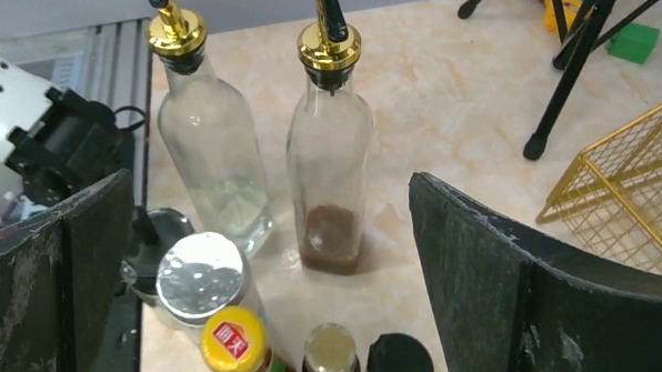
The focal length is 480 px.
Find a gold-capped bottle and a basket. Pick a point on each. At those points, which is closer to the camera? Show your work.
Gold-capped bottle: pixel (206, 118), depth ≈ 31.9 cm
Basket: pixel (651, 198), depth ≈ 46.0 cm
Depths: 31.9 < 46.0
Answer: gold-capped bottle
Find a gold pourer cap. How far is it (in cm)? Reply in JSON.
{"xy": [177, 27], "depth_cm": 27.3}
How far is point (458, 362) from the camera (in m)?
0.11
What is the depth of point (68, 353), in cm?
10.3
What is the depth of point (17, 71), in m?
0.39
